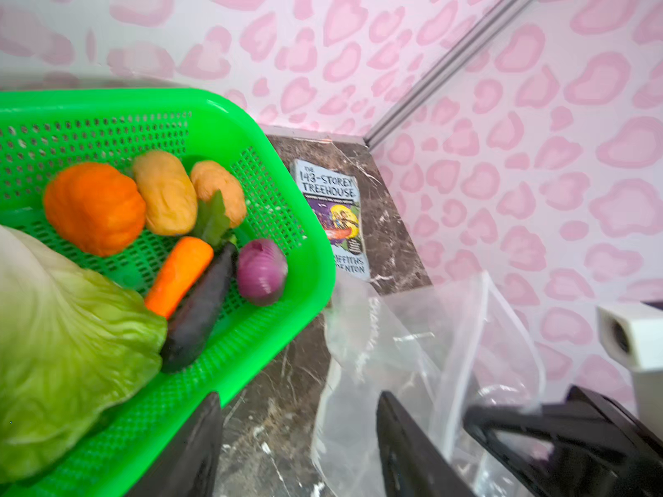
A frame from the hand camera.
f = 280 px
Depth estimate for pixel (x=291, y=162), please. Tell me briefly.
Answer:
Pixel (x=291, y=162) is at a depth of 48.8 cm.
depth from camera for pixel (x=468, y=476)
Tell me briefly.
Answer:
The camera depth at pixel (x=468, y=476) is 22.9 cm.
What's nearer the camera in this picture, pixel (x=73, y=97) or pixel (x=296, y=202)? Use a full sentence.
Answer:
Of pixel (x=73, y=97) and pixel (x=296, y=202), the one in front from the camera's view is pixel (x=73, y=97).
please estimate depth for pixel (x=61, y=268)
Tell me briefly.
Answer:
The camera sees pixel (x=61, y=268) at a depth of 18.6 cm.
